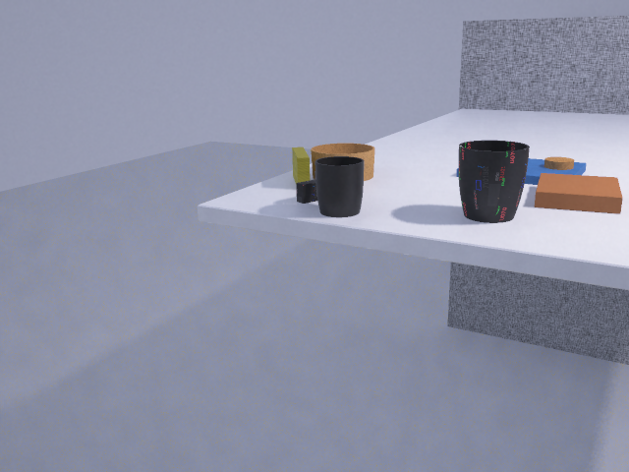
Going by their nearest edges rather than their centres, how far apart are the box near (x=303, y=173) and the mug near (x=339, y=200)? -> 9.5 centimeters
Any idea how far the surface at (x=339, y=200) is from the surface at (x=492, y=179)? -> 22.3 centimeters
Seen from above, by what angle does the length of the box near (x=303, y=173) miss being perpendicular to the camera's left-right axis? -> 6 degrees
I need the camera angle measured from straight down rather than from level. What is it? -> 72 degrees
